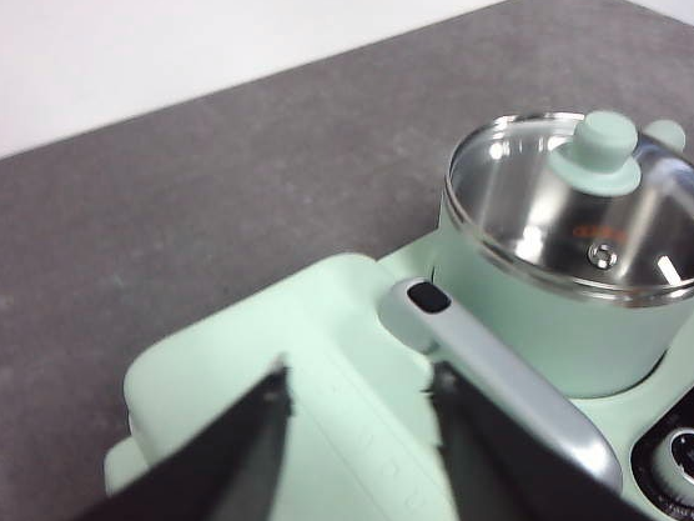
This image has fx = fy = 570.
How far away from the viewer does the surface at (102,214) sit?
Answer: The surface at (102,214) sits about 51.9 centimeters away.
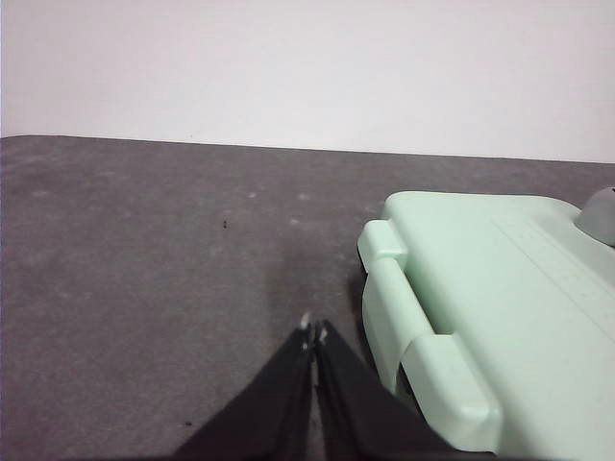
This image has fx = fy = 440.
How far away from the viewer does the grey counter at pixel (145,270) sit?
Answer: The grey counter at pixel (145,270) sits about 37.7 centimeters away.
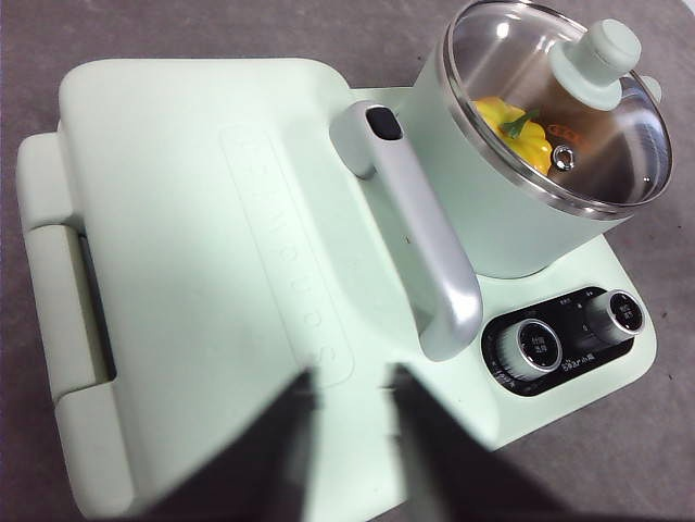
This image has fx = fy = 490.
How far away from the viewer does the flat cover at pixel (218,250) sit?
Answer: The flat cover at pixel (218,250) sits about 23.3 centimeters away.
